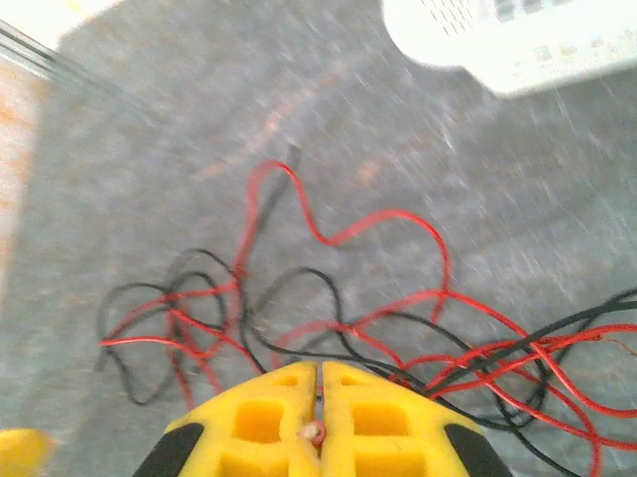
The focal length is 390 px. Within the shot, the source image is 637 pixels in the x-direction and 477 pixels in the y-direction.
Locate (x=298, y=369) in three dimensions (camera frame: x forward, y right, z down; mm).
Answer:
(85, -5, 29)

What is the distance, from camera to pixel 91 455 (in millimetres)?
373

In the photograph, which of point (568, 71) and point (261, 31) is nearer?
point (568, 71)

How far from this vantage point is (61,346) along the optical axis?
436 mm

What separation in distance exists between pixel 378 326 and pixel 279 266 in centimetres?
9.6

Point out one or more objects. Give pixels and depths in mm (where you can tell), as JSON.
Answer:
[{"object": "cables", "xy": [328, 298]}, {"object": "grey counter", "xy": [198, 118], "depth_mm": 406}]

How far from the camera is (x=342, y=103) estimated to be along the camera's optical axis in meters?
0.319

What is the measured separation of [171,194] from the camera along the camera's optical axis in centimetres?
40.0

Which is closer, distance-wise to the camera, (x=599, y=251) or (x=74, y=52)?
(x=599, y=251)

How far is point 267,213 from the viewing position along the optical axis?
33.2 centimetres

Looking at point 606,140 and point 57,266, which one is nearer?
point 606,140

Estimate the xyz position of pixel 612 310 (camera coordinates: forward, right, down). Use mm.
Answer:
(203, 153, 40)

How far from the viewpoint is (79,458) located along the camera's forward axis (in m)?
0.380

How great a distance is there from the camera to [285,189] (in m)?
0.329

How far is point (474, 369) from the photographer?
22.4cm

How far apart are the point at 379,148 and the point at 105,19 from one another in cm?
51.5

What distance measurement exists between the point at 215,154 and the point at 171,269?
0.120 metres

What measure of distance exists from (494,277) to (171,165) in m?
0.332
